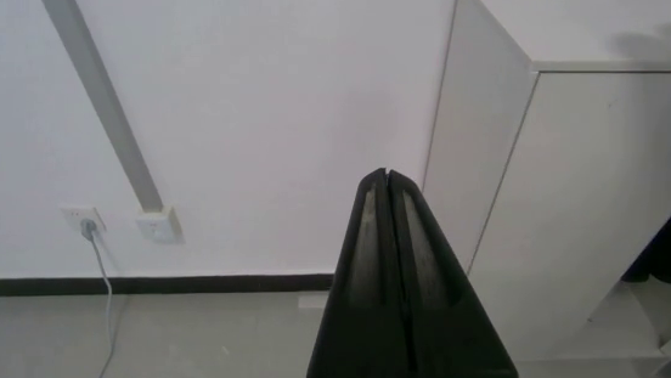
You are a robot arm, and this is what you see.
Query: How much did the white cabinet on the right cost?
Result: I can't tell its price from a photo.
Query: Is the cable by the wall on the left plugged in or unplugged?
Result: It is plugged into the left wall socket.
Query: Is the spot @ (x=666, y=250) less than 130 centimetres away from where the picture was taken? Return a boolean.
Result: True
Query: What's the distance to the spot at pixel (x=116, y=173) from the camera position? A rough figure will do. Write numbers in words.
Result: Seventy-three centimetres.
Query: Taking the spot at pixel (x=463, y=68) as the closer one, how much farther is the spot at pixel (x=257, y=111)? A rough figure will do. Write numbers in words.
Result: Fourteen centimetres.
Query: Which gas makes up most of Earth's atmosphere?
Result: Nitrogen.
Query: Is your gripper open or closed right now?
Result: It looks closed.
